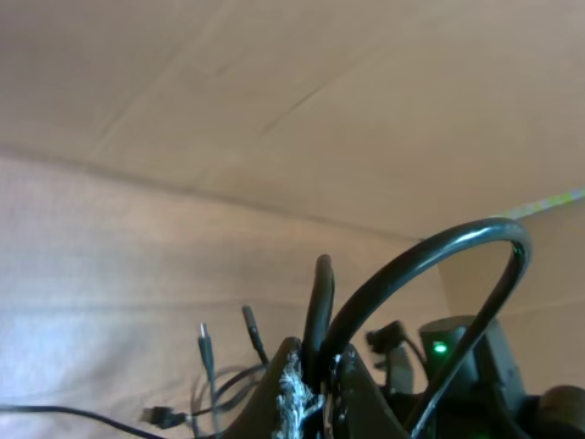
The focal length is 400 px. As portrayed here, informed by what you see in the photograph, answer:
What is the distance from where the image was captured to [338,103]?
1.476 feet

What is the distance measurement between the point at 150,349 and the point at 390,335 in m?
0.279

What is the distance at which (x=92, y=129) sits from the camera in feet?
1.450

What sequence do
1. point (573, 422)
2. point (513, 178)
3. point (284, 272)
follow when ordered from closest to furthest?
point (573, 422) → point (284, 272) → point (513, 178)

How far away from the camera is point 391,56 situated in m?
0.386

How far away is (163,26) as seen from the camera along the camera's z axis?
32.8cm

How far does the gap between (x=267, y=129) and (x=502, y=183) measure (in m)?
0.506

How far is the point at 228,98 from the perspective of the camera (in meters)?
0.421

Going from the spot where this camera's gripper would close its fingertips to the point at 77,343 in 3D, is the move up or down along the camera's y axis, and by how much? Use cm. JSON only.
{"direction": "down", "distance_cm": 9.4}

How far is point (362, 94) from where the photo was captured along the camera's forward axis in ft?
1.445

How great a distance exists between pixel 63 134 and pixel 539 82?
1.784 ft

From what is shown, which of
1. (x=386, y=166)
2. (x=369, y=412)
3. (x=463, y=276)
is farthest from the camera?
(x=463, y=276)

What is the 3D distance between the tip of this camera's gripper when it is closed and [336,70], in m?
0.357

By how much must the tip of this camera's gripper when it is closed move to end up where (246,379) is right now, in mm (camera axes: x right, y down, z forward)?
(-69, 185, 451)

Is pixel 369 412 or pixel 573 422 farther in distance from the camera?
pixel 573 422

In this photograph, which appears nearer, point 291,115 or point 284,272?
point 291,115

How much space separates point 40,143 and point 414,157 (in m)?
0.483

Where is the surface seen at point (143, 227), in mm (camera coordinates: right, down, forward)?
(-188, 10, 521)

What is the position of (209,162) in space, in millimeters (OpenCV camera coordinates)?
(-109, -75, 538)

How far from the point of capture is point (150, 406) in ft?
1.488

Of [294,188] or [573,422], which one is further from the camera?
[294,188]

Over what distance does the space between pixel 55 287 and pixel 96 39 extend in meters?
0.254

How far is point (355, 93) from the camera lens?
1.433 ft

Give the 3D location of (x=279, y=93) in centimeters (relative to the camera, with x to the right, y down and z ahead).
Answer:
(-1.3, -13.4, 42.3)

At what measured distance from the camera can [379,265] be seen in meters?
0.865

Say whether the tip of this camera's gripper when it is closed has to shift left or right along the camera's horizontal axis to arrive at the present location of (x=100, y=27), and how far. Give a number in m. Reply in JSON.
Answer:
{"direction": "left", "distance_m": 0.158}

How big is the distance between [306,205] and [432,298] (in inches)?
18.76
